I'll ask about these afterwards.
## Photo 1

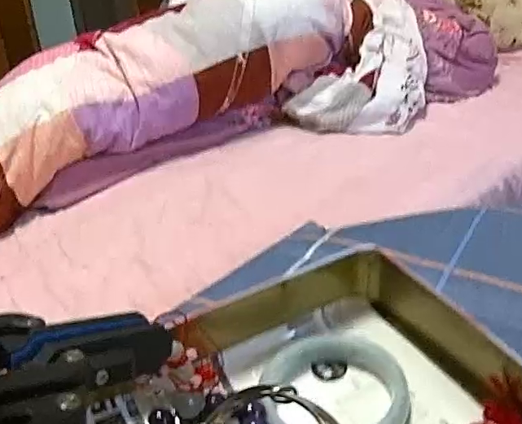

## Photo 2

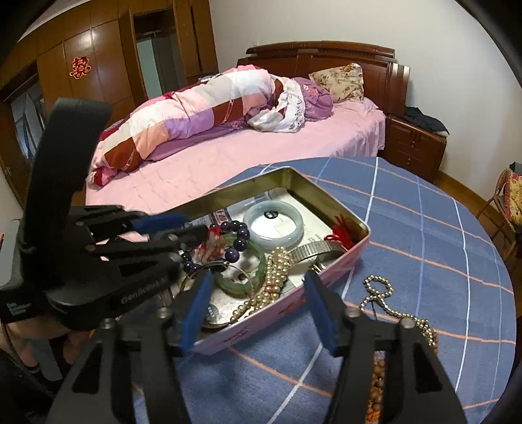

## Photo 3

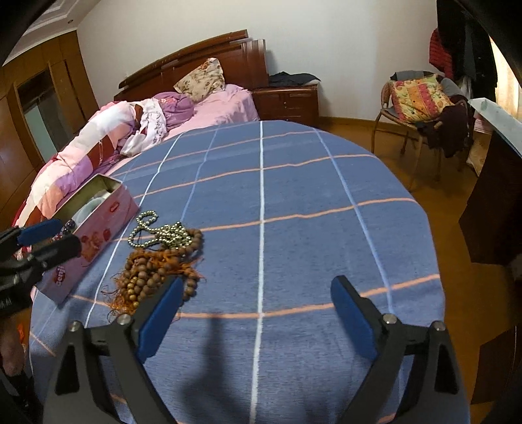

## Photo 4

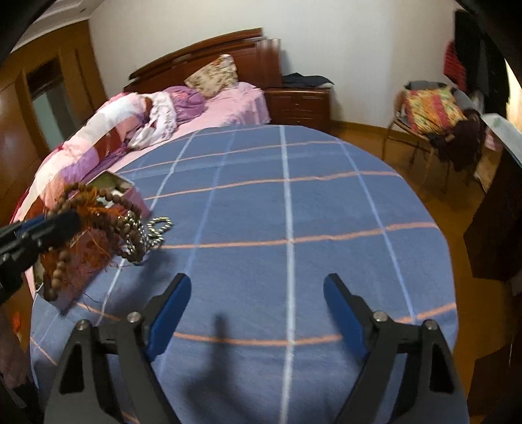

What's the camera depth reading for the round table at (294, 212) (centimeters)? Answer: That's 20.3 cm.
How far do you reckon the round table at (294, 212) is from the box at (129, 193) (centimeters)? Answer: 19.5 cm or so.
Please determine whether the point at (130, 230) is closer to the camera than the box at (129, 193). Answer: yep
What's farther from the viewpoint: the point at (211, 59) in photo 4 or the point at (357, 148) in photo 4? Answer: It's the point at (211, 59) in photo 4.
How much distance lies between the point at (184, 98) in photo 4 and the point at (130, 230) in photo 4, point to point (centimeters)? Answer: Straight line: 123.1 cm.
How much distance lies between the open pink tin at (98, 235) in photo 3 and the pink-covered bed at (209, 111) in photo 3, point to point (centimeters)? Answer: I get 123.8 cm.
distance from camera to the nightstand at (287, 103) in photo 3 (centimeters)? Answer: I'd estimate 139.3 cm.
